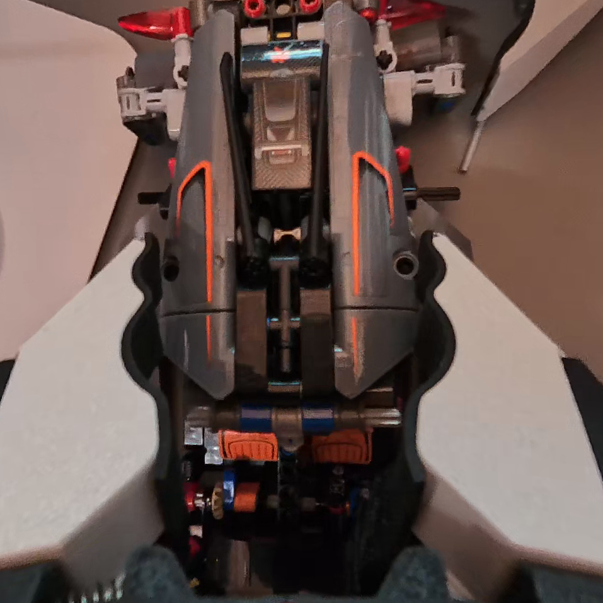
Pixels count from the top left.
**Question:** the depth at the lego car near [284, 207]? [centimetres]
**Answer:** I'd say 13.5 centimetres.

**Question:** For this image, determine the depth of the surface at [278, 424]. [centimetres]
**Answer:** Roughly 13.1 centimetres.

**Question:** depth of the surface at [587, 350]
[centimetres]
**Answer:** Close to 19.7 centimetres.

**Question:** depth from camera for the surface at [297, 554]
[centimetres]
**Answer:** The camera is 16.4 centimetres from the surface at [297, 554].

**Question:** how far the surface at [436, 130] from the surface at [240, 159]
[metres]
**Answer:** Roughly 0.099 metres.

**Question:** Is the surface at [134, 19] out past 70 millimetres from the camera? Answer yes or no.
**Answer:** Yes

